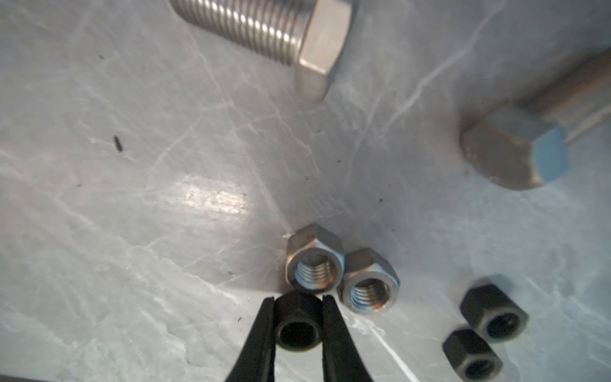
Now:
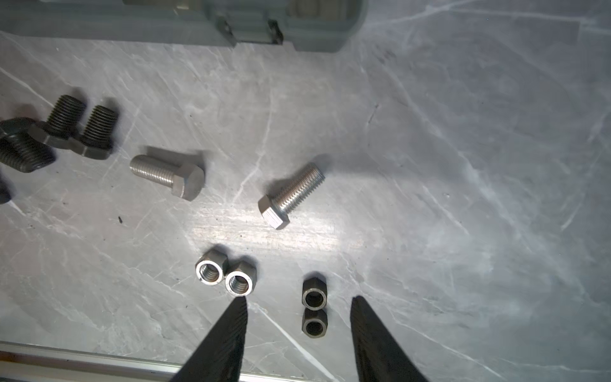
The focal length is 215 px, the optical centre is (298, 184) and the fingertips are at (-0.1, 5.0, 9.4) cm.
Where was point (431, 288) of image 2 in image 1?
out of view
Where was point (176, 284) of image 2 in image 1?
[227, 281]
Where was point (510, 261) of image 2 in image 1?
out of view
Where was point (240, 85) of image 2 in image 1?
out of view
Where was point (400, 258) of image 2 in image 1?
out of view
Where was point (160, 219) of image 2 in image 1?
[213, 149]
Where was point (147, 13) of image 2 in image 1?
out of view
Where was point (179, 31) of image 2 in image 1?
out of view
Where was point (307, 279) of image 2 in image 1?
[477, 286]
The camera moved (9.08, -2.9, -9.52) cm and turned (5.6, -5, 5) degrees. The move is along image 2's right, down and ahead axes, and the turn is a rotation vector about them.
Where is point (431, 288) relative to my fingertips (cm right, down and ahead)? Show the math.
Match in image 1: out of view, so can't triangulate
Depth ~ 17.9 cm
Right of the camera ~ 11.1 cm
Down from the camera ~ 8.1 cm
Offset = (right, down, depth) - fingertips = (11.1, 8.1, 17.9) - (-0.1, 5.0, 9.4) = (11.2, 3.1, 8.5) cm
Would the fingertips close on that exact spot? no
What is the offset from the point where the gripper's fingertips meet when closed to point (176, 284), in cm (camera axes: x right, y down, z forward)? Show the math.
Match in image 1: (227, 281)
Lens distortion: small
Without the rotation = (227, 281) rotated by (-5.6, 5, -5) degrees = (254, 310)
Parallax in x = 254 - 176 = 78 px
Pixels from centre = 254 - 298 = -44 px
Depth = (focal length * move right - pixels from centre * move ahead) / parallax = (215 * 9.08 - (-44) * (-9.52)) / 78 = (1952.2 - 418.88) / 78 = 1533.32 / 78 = 19.7 cm
Right of the camera ~ -11.2 cm
Down from the camera ~ 8.5 cm
Offset = (right, down, depth) - fingertips = (-11.2, 8.5, 19.7) - (-0.1, 5.0, 9.4) = (-11.1, 3.5, 10.3) cm
Would the fingertips close on that exact spot? no
